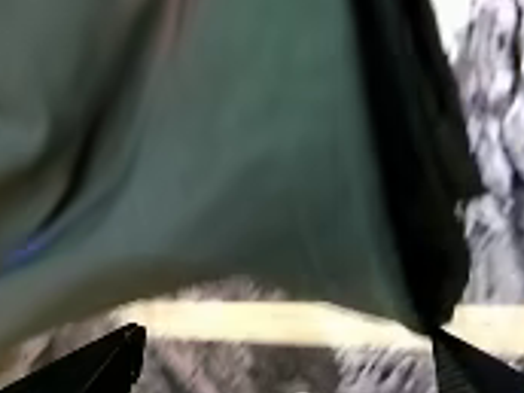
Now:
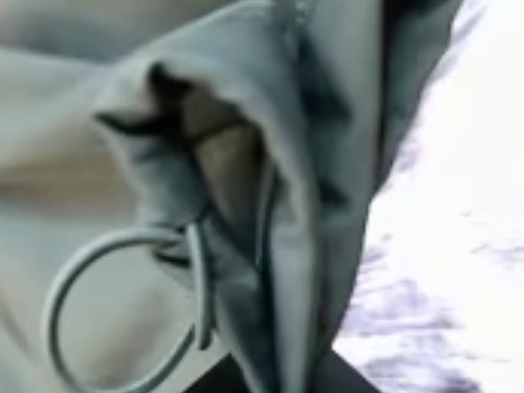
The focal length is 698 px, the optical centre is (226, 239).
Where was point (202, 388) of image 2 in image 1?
on the gripper
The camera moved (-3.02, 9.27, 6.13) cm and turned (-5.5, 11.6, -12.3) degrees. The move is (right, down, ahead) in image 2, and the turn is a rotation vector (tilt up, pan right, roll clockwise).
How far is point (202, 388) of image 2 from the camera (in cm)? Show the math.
Match in image 1: it moves with the camera, so can't triangulate
Depth ≈ 12.6 cm
